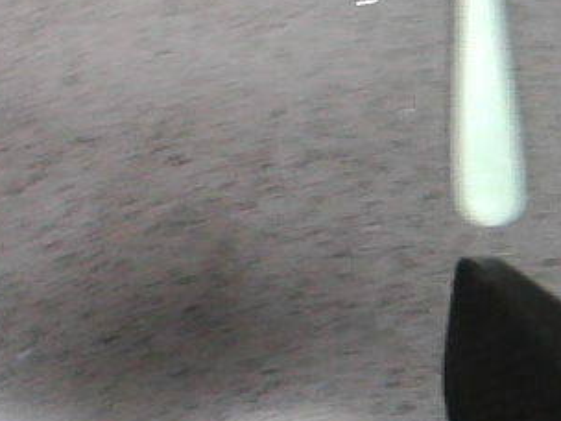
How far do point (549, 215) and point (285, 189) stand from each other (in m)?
0.094

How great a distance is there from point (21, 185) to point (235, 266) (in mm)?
79

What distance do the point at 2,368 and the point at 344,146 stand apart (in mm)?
139

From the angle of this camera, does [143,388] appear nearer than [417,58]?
Yes

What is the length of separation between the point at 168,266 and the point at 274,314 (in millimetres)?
39

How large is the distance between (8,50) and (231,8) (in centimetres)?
8.3

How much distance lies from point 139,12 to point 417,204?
0.400 feet

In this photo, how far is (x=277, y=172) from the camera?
326mm

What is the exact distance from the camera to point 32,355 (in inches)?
12.00

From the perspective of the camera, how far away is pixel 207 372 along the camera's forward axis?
0.313 meters

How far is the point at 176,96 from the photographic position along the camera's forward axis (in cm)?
32.4

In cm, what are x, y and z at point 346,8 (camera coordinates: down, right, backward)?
(-7.5, 2.5, -33.9)

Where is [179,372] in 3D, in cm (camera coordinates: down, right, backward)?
(5.3, -3.4, -31.2)

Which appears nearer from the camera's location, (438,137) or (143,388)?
(143,388)

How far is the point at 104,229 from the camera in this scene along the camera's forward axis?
314mm

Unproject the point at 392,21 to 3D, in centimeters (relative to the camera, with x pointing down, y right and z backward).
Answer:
(-7.0, 4.2, -34.0)

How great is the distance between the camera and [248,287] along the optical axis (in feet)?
1.046

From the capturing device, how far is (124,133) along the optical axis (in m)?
0.320

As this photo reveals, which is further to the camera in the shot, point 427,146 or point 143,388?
point 427,146

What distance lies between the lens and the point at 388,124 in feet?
1.097

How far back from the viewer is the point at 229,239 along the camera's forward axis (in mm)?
320
